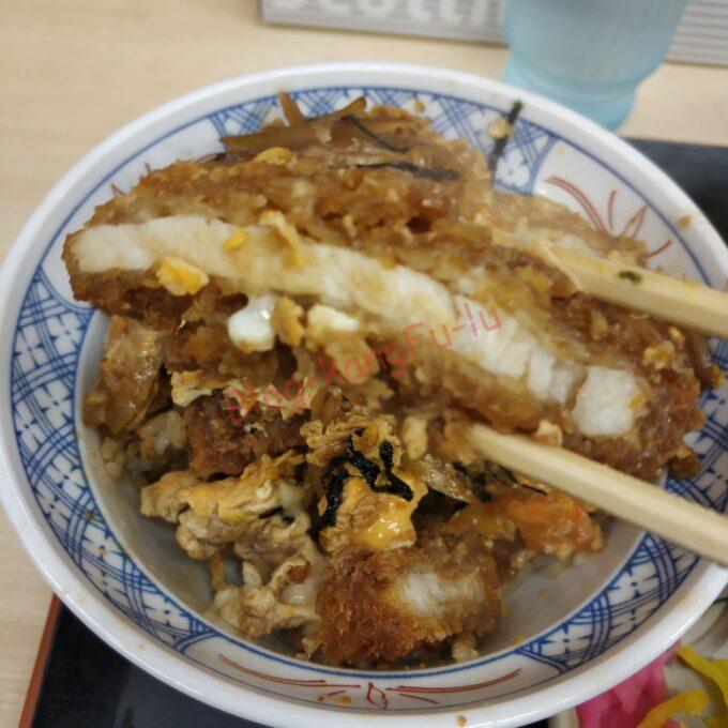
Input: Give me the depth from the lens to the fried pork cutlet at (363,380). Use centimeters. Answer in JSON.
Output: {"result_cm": 17.6}
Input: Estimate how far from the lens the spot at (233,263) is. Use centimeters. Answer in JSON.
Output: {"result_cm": 17.7}
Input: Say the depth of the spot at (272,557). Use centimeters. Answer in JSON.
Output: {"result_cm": 23.6}
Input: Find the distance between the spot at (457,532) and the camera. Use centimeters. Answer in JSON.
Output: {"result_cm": 23.3}
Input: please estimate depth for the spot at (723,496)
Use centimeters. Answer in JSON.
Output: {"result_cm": 21.8}
